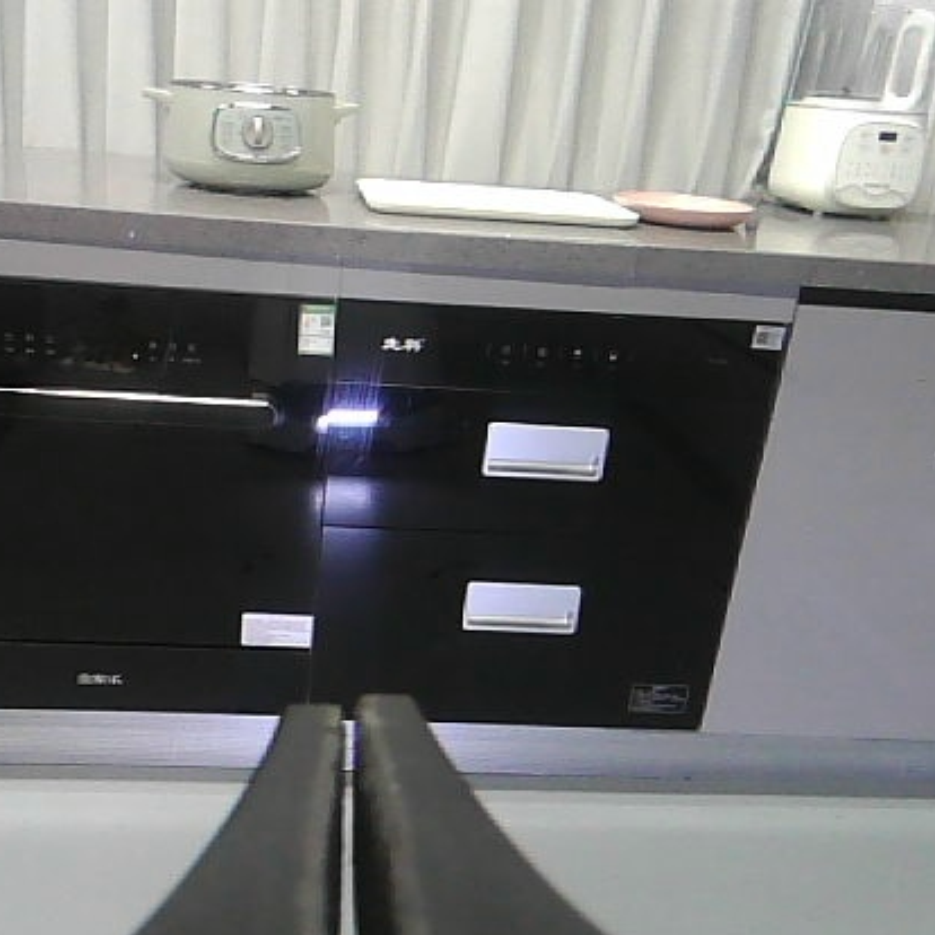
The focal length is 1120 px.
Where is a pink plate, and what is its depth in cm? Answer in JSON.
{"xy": [674, 208], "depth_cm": 153.4}
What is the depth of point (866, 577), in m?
1.582
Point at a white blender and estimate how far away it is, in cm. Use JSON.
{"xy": [850, 152], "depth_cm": 175.8}
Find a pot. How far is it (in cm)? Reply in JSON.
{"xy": [242, 136], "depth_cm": 147.4}
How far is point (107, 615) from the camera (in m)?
1.529
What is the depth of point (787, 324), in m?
1.435
